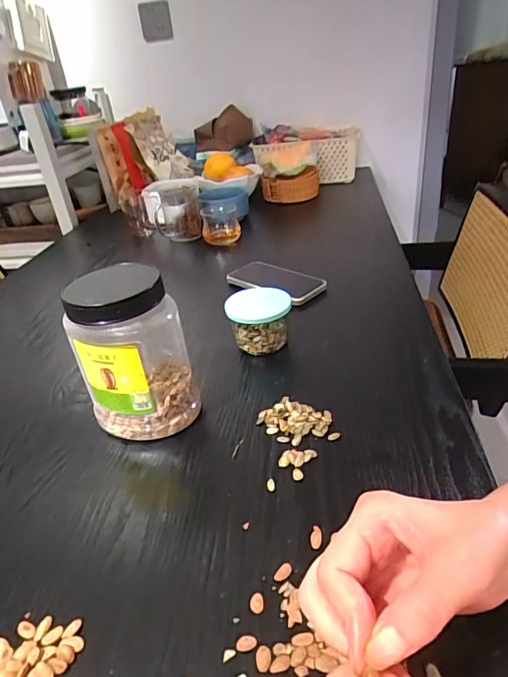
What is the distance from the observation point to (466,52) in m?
2.238

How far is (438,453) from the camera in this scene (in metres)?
0.403

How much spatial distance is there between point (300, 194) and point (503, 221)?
0.469m

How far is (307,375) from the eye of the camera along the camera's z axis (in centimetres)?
52.0

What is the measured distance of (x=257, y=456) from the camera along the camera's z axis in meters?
0.424

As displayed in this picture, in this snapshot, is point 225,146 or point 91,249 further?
point 225,146

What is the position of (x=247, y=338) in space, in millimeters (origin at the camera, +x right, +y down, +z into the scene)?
(-8, 0, 560)

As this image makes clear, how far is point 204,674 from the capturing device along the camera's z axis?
276mm

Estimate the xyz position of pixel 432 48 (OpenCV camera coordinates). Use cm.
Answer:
(45.7, -74.5, 115.0)

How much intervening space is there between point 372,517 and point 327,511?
5.62 inches

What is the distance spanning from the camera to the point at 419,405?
0.459 meters

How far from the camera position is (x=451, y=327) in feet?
3.860

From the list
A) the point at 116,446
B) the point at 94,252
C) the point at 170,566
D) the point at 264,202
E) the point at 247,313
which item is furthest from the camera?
the point at 264,202

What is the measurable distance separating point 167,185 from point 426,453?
3.103 ft

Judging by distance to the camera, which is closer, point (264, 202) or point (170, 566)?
point (170, 566)

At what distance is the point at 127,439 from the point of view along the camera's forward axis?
1.517 feet

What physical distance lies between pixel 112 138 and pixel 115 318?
956 millimetres

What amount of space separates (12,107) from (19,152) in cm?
15.0

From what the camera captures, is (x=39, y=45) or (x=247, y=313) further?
(x=39, y=45)

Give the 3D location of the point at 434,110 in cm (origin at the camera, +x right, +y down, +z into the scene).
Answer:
(52.7, -66.7, 130.8)

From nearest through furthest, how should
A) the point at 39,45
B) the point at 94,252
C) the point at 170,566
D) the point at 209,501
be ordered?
the point at 170,566 < the point at 209,501 < the point at 94,252 < the point at 39,45

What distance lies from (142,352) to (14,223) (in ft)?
3.988

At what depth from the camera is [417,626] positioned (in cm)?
19.2
